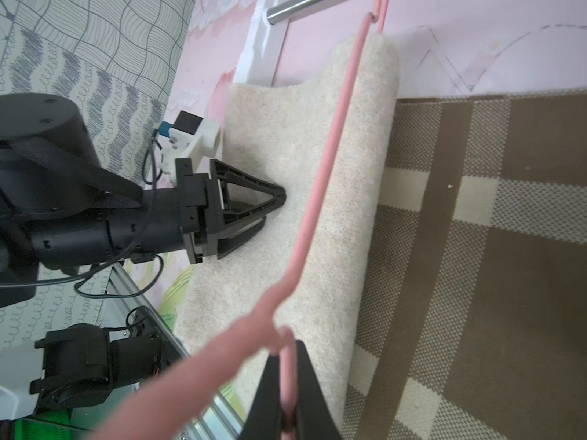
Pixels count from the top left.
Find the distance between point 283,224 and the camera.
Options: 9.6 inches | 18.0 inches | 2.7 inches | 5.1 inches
9.6 inches
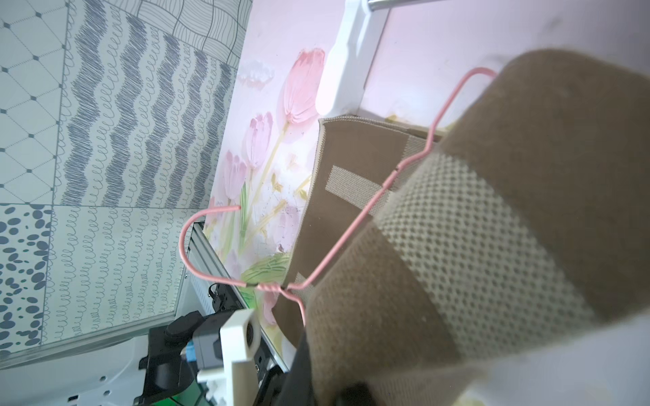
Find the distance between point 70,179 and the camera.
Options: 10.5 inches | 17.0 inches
17.0 inches
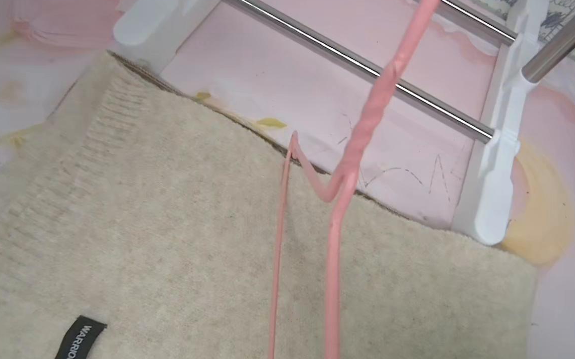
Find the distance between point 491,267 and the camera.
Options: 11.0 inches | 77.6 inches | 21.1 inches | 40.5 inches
11.0 inches
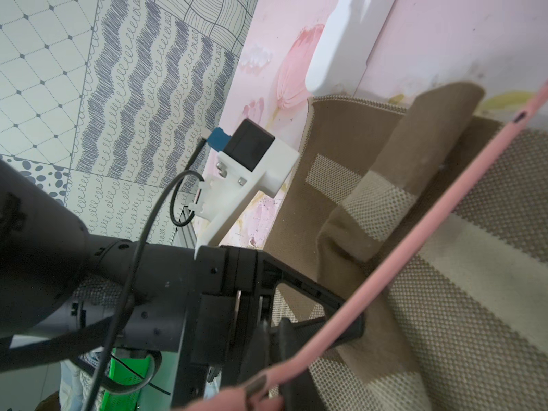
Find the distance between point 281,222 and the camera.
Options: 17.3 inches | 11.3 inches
11.3 inches
